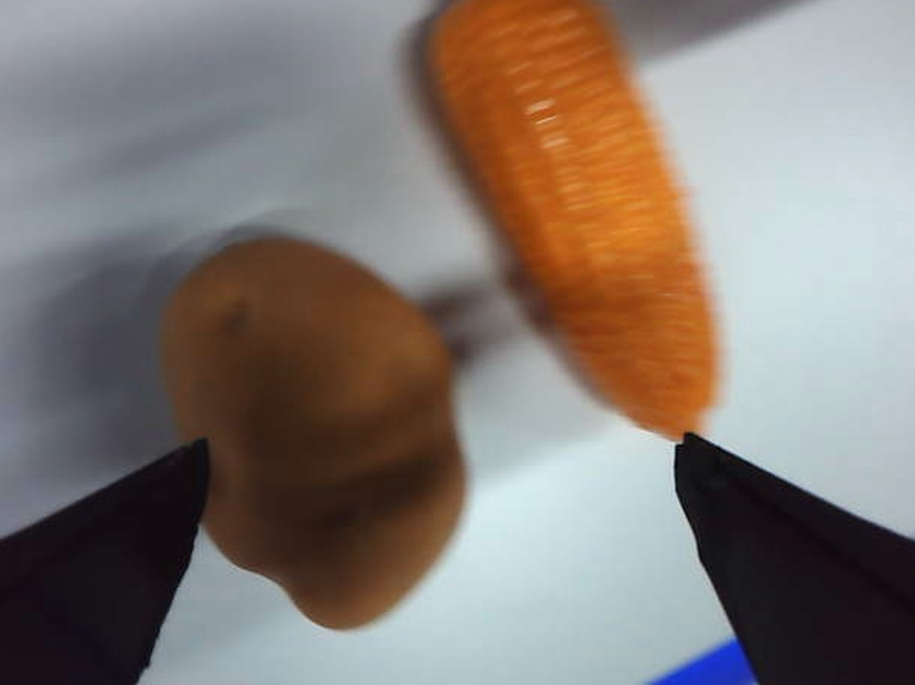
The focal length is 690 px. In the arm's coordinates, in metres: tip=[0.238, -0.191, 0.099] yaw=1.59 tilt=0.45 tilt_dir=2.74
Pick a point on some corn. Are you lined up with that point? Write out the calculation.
Corn: pixel (579, 200)
Going straight down, the gripper lands at: (421, 442)
Offset right in the picture ≈ 0.041 m
Offset up in the picture ≈ 0.059 m
Picture right, in the arm's axes = (cos(yaw), sin(yaw)) = (cos(1.59), sin(1.59)) = (-0.019, 1.000)
Picture up, in the arm's axes = (-sin(yaw), cos(yaw)) = (-1.000, -0.019)
Move = offset right × picture right + offset up × picture up = 0.041 × (-0.019, 1.000) + 0.059 × (-1.000, -0.019) = (-0.060, 0.040) m
Goal = tip + move = (0.238, -0.191) + (-0.060, 0.040) = (0.178, -0.151) m
Distance to move = √((-0.060)² + 0.040²) = 0.072 m
Lined up (within 0.02 m)? 0.072 ≥ 0.02, so no
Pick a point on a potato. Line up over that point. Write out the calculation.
Potato: pixel (320, 442)
Going straight down, the gripper lands at: (421, 442)
Offset right in the picture ≈ -0.024 m
Offset up in the picture ≈ 0.001 m
Picture right, in the arm's axes = (cos(yaw), sin(yaw)) = (cos(1.59), sin(1.59)) = (-0.019, 1.000)
Picture up, in the arm's axes = (-sin(yaw), cos(yaw)) = (-1.000, -0.019)
Move = offset right × picture right + offset up × picture up = -0.024 × (-0.019, 1.000) + 0.001 × (-1.000, -0.019) = (-0.001, -0.024) m
Goal = tip + move = (0.238, -0.191) + (-0.001, -0.024) = (0.237, -0.215) m
Distance to move = √((-0.001)² + (-0.024)²) = 0.024 m
Lined up before moving (within 0.02 m)? 0.024 ≥ 0.02, so no
